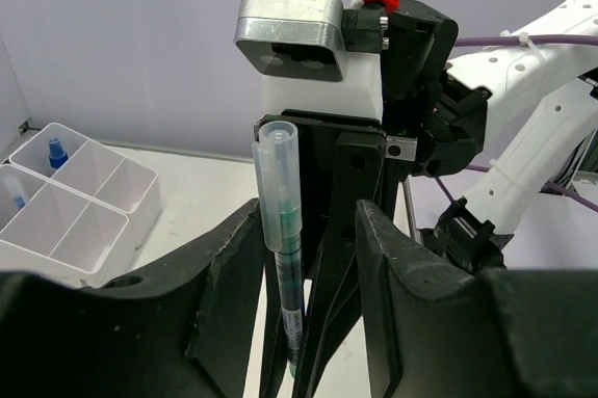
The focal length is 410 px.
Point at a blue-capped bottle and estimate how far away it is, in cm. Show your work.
Pixel: (56, 154)
Endpoints: (57, 138), (59, 167)
Size in pixels = √((59 - 57)² + (167 - 138)²) = 29 px
Real size ≈ 4.0 cm
Distance = focal length × real size / size in pixels = 410 × 4.0 / 29 = 56.6 cm
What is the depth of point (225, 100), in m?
0.751
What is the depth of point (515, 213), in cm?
48.2
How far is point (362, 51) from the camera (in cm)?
17.9
